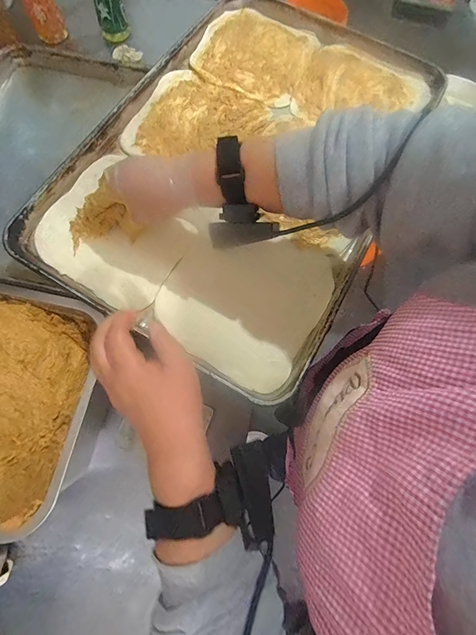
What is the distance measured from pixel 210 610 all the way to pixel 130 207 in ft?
1.184

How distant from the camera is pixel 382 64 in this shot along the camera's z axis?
0.504 m

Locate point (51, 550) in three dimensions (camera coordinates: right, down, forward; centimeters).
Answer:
(-26.5, 32.6, 47.6)

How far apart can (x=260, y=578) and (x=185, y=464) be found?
0.104 m

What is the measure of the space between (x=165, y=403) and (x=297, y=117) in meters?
0.455

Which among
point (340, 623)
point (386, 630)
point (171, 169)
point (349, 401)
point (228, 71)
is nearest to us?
point (386, 630)

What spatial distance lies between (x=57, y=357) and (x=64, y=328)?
0.140 ft

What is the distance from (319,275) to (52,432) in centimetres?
38.7

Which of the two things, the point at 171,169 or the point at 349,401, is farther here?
the point at 171,169

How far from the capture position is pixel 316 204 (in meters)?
0.282

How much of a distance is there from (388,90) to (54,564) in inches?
34.48

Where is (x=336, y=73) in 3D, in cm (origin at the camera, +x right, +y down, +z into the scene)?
(16.2, -40.1, 49.2)

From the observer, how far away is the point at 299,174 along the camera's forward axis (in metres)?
0.272

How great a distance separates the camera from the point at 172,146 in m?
0.447

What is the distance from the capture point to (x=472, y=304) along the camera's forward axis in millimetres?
222

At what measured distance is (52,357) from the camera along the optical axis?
0.433m

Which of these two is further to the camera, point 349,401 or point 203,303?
point 203,303

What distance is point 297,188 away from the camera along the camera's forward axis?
0.922 feet

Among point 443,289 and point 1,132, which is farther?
point 1,132

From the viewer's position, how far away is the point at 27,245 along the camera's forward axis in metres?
0.403

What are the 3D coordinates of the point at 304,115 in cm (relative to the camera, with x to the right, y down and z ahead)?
(10.3, -31.7, 47.3)

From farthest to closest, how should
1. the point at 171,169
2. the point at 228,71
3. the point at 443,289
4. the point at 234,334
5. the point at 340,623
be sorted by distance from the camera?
the point at 228,71
the point at 234,334
the point at 171,169
the point at 443,289
the point at 340,623

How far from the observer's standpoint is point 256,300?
402 mm
